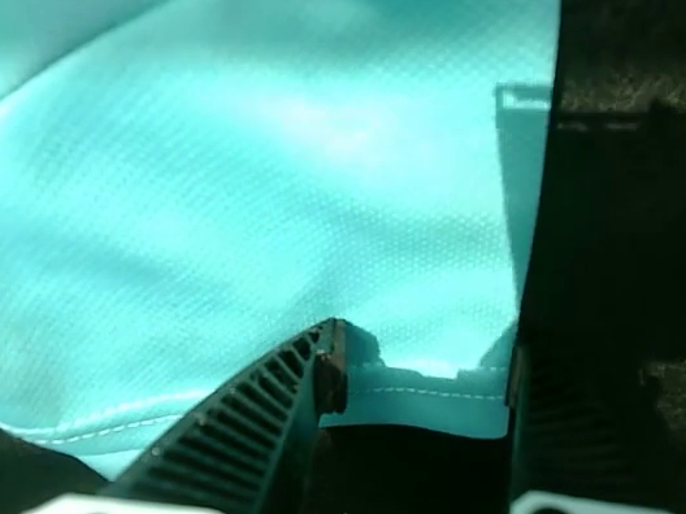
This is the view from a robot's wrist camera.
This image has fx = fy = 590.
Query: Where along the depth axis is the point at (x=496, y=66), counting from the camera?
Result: approximately 0.094 meters
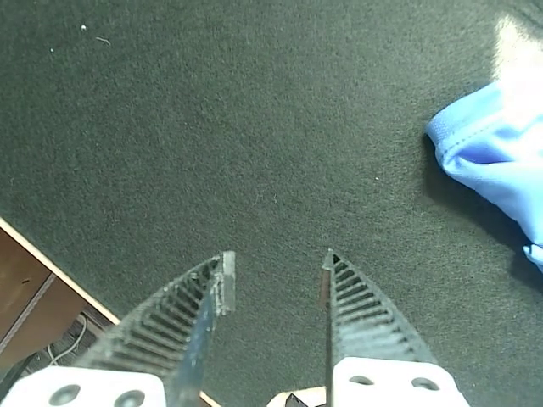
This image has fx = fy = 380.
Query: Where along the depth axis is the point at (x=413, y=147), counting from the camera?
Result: approximately 0.213 meters
